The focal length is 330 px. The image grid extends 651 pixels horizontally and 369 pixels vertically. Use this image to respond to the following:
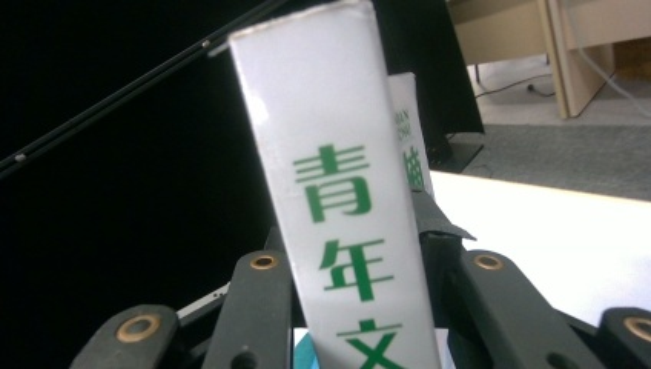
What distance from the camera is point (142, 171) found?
1.104 meters

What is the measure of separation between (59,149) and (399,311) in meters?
1.245

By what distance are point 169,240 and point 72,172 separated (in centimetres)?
36.1

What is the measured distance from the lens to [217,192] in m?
1.228

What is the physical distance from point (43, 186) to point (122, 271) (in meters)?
0.350

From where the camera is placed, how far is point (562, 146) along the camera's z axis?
1.371 m

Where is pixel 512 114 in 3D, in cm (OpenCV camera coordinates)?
(98.3, -36.7, 174.5)

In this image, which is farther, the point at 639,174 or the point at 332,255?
the point at 639,174

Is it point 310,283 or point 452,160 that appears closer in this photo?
point 310,283

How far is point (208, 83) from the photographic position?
116.2cm

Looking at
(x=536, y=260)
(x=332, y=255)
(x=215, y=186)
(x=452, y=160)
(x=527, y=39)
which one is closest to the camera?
(x=332, y=255)

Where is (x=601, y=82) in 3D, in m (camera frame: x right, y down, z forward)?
(1.263, -0.467, 1.515)

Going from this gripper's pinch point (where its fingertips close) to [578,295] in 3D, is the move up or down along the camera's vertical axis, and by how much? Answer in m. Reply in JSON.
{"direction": "down", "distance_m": 0.100}

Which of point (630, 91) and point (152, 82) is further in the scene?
point (630, 91)

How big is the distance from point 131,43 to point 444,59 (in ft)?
3.773

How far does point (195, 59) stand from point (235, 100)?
0.187 metres

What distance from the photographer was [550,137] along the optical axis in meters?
1.454

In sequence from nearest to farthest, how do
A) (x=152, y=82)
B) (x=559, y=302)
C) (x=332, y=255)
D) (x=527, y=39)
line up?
(x=332, y=255) → (x=559, y=302) → (x=152, y=82) → (x=527, y=39)

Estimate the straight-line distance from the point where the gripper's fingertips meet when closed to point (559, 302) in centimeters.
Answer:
32.0

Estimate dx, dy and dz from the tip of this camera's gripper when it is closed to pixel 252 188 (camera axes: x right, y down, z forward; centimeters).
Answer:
(-28.8, 0.8, 118.0)

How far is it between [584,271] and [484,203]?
6.10 inches

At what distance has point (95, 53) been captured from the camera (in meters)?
1.008

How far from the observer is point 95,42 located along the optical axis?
1.004 m

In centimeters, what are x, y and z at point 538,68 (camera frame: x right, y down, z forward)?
(128.0, -69.7, 198.9)

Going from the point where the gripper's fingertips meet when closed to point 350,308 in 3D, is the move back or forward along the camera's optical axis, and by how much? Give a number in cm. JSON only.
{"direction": "back", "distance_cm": 5.0}

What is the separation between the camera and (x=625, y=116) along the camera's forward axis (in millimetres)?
1329

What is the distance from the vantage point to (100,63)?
1.017m
